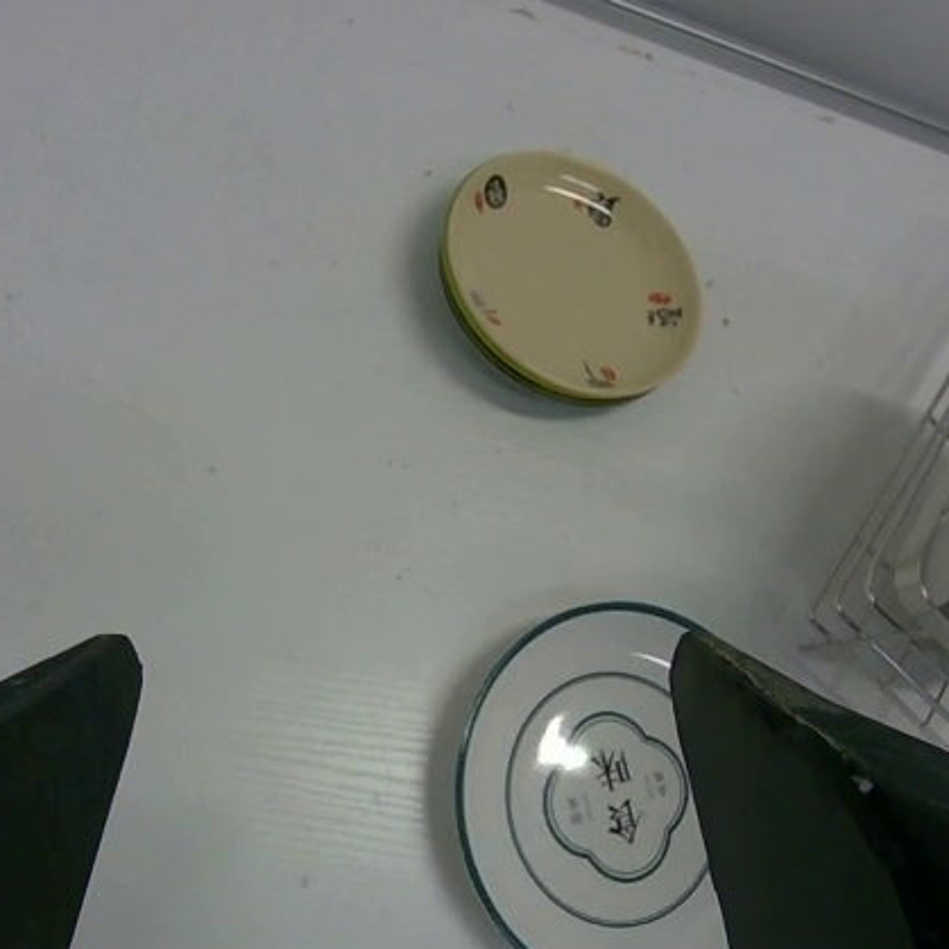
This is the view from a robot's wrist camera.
Report the depth value at the white plate at pixel (576, 805). No need to be exact. Spell it out. forty-one centimetres
Does a 37 centimetres opening suffice to grasp the tan plate at pixel (576, 281) across its width? yes
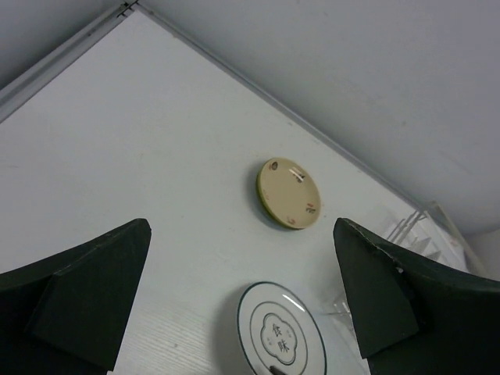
Report the depth value at the white plate at pixel (280, 336). No need to be exact. Spell it out. forty-nine centimetres
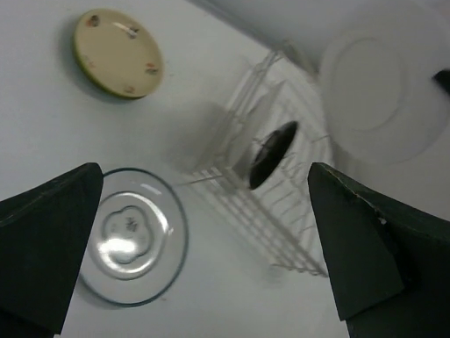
Report the depth value at the white plate at pixel (388, 110). No need to be exact. Spell it out. thirty-four centimetres
